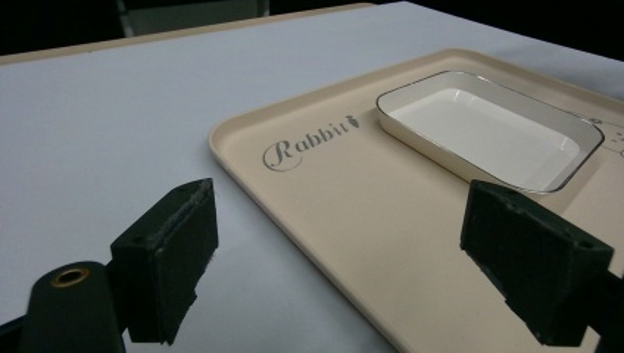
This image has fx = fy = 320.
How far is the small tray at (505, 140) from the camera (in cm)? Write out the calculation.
Actual size: about 16.8 cm
Edges: (388, 92), (575, 170)
Size in the image = sqrt((575 - 388)^2 + (170 - 92)^2) = 203 px
Depth = focal length * actual size / size in the image = 320 * 16.8 / 203 = 26.5 cm
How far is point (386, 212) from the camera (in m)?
0.210
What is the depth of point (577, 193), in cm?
23.6
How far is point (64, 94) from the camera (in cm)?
29.6
